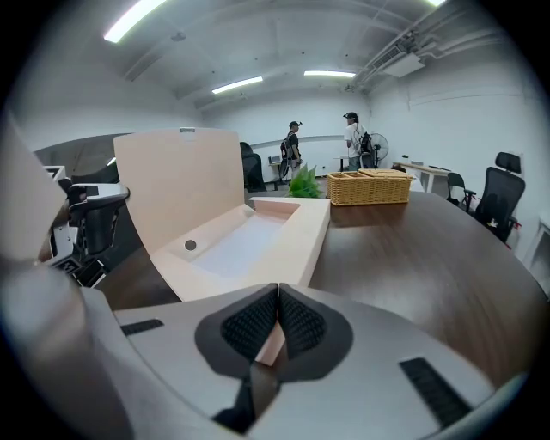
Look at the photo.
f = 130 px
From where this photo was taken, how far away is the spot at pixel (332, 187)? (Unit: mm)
398 mm
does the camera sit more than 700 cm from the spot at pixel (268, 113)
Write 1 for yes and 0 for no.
0
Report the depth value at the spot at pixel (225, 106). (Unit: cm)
328.6 cm
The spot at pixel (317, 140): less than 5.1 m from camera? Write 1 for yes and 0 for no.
1
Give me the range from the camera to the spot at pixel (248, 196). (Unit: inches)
26.6 in
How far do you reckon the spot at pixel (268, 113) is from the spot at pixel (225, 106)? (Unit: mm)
1491 mm
